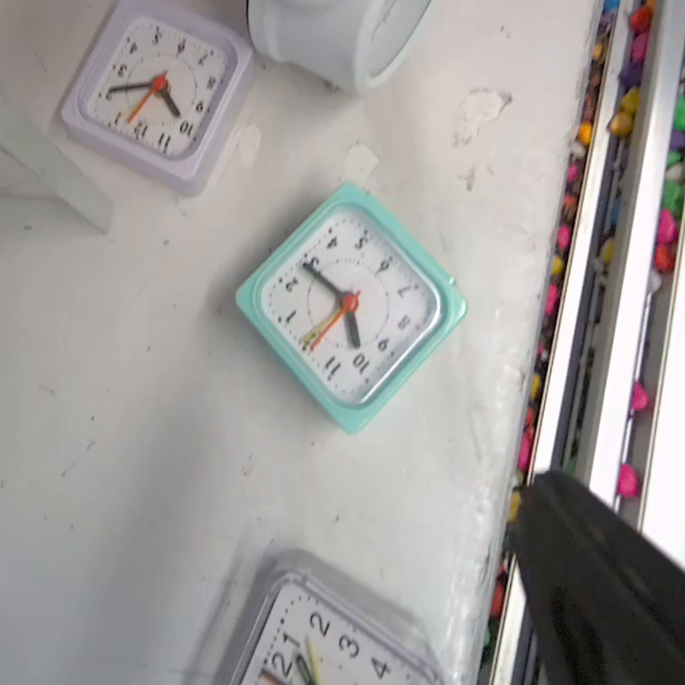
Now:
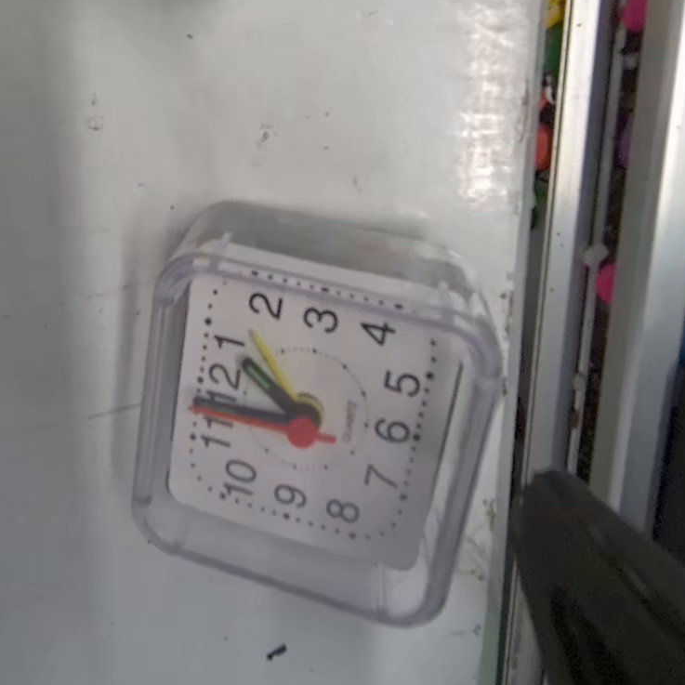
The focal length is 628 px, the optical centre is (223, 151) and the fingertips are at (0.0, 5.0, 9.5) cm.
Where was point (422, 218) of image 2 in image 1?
[415, 612]
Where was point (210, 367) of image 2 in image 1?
[274, 654]
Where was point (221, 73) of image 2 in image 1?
[323, 472]
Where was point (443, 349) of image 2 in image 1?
out of view
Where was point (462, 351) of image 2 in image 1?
out of view
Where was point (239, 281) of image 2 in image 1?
[311, 598]
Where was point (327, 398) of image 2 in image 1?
out of view
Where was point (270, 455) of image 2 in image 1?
out of view
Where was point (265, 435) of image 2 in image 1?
out of view
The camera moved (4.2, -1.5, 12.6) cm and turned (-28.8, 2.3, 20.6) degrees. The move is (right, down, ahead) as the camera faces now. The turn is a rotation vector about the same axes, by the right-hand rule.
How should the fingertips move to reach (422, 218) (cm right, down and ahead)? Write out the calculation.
Same point in image 1: (415, 612)
Lens distortion: small, but non-square pixels can throw off triangulation
Depth ~ 13.3 cm
Right of the camera = (x - centre x) * depth / focal length = (422 - 223) * 13.3 / 628 = 4.2 cm
Down from the camera = (y - centre y) * depth / focal length = (218 - 151) * 13.3 / 628 = 1.4 cm
From the fingertips = (right, down, depth) - fingertips = (4.2, 1.4, 13.3) - (0.0, 5.0, 9.5) = (4.2, -3.6, 3.8) cm
Between the fingers? no
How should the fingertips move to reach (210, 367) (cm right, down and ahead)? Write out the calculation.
Same point in image 1: (274, 654)
Lens distortion: small, but non-square pixels can throw off triangulation
Depth ~ 12.5 cm
Right of the camera ~ -0.3 cm
Down from the camera ~ 4.0 cm
From the fingertips = (right, down, depth) - fingertips = (-0.3, 4.0, 12.5) - (0.0, 5.0, 9.5) = (-0.3, -1.0, 3.0) cm
Between the fingers? no
